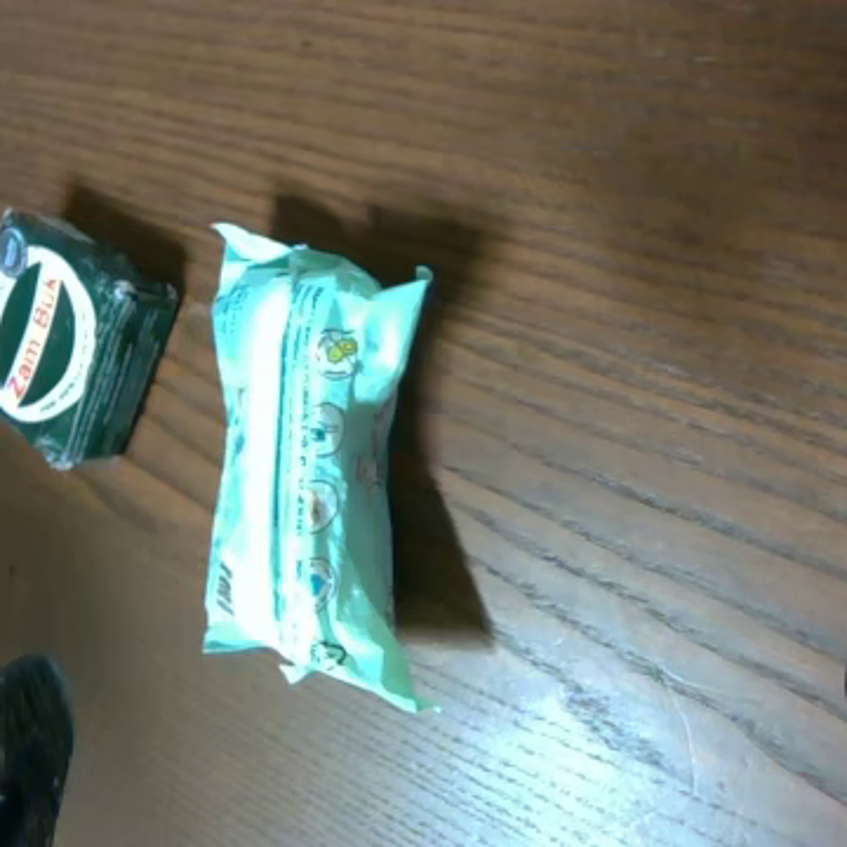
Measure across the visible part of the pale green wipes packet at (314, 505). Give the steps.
Real size: about 10.1 cm
Edge pixels: (310, 671), (322, 252)
Size in pixels = sqrt((322 - 310)^2 + (671 - 252)^2) = 419 px
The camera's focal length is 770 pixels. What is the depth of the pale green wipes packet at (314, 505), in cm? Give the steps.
Depth = focal length * real size / size in pixels = 770 * 10.1 / 419 = 18.6 cm
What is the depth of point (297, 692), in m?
0.232
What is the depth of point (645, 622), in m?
0.185
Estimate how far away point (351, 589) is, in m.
0.184
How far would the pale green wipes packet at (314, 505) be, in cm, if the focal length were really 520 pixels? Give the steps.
Depth = focal length * real size / size in pixels = 520 * 10.1 / 419 = 12.5 cm
